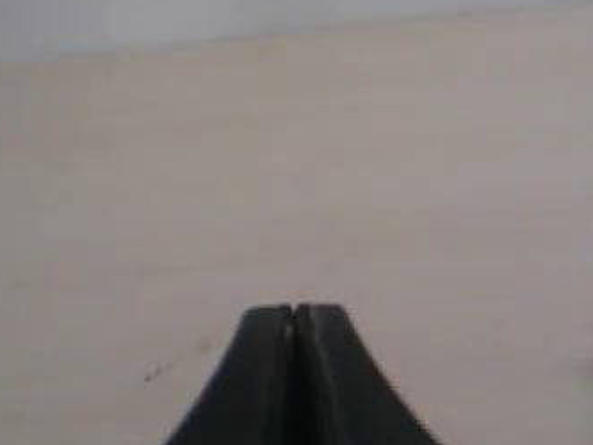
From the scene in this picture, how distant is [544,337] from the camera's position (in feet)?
1.33

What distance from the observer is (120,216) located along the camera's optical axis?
19.74 inches

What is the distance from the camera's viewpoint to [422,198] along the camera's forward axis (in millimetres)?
500

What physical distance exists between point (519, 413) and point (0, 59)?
19.82 inches

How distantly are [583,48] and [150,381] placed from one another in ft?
1.39

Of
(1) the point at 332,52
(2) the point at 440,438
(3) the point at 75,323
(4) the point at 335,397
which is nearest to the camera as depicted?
(4) the point at 335,397

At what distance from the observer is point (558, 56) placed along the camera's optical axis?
2.094ft

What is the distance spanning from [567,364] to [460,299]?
0.06 metres

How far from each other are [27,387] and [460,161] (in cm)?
27.8

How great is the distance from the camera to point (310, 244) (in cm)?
47.1

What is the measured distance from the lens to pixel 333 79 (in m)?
0.63

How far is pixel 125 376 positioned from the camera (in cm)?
39.8

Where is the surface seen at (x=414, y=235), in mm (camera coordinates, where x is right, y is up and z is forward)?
(63, -7, 471)

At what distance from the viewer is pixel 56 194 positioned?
524mm

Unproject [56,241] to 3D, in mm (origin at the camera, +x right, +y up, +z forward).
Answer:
(-132, -10, 485)

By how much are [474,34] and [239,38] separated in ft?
0.62

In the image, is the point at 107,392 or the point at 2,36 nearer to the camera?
the point at 107,392

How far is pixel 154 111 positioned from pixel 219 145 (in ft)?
0.24

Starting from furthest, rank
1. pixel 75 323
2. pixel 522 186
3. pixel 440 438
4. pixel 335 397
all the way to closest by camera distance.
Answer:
pixel 522 186, pixel 75 323, pixel 440 438, pixel 335 397

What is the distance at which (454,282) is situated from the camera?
439 mm

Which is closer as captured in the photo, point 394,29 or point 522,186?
point 522,186

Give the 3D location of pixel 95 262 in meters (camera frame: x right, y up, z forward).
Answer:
(-0.107, -0.021, 0.467)

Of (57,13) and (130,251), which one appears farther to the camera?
(57,13)
